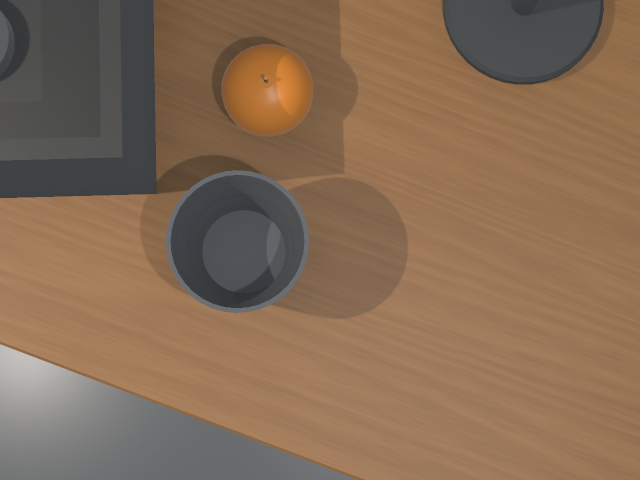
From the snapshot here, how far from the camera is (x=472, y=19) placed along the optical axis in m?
0.94

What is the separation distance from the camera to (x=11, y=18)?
0.95m

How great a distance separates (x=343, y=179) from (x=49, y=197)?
0.681ft

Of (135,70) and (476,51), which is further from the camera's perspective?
(476,51)

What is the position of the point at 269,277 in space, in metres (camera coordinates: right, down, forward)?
(-0.035, 0.026, 0.929)

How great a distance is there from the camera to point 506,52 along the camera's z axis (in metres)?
0.94

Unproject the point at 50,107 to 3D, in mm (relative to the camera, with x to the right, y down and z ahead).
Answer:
(-190, -94, 940)

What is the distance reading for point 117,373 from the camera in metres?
0.93

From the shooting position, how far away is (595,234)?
937 millimetres

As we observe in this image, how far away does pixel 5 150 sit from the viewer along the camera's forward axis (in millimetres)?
769

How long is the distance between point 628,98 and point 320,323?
0.27 metres

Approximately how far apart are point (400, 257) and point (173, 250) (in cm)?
17.0

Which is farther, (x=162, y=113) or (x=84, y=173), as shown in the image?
(x=162, y=113)

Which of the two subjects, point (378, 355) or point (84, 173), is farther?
point (378, 355)

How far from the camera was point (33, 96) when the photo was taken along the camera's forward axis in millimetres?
941

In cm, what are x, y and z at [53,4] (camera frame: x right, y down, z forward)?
(-19.0, -16.7, 94.7)

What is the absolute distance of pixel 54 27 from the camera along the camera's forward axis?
3.102 ft

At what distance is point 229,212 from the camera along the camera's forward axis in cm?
93.2

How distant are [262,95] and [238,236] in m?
0.11

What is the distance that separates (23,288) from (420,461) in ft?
0.99

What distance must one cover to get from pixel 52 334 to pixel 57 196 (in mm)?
97
